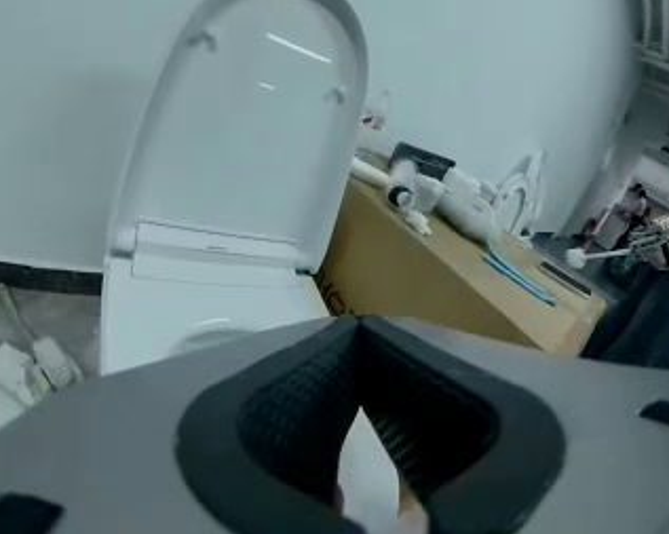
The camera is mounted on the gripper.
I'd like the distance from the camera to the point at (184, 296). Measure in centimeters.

49.8

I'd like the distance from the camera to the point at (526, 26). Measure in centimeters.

93.8

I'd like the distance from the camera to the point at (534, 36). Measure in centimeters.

100.1

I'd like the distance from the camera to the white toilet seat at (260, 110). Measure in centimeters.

49.1

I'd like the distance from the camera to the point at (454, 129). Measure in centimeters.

110.3

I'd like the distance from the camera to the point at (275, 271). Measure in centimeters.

63.2

